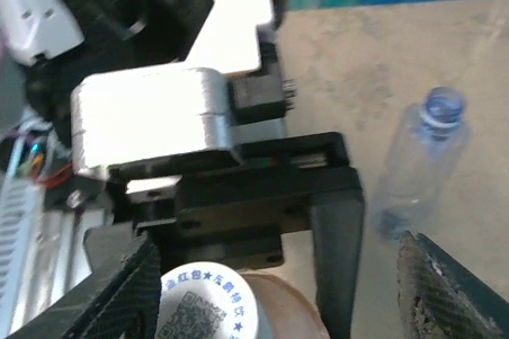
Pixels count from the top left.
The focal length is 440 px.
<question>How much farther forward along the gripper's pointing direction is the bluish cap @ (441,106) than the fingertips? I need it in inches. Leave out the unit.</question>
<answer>9.4</answer>
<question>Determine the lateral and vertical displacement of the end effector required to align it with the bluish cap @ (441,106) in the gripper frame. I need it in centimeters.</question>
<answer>right: 12.8 / down: 8.7</answer>
